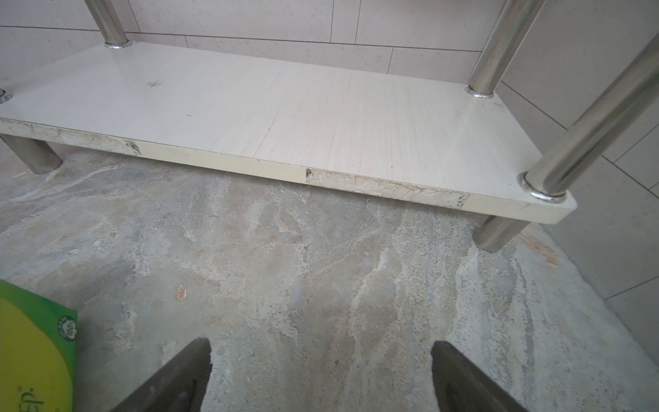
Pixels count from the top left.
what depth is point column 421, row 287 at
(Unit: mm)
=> 185 mm
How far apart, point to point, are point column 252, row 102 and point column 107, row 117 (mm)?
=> 122 mm
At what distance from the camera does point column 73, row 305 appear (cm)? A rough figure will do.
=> 17 cm
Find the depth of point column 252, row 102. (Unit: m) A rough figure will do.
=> 0.23 m
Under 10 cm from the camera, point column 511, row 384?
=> nope
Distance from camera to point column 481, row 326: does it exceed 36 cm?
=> nope
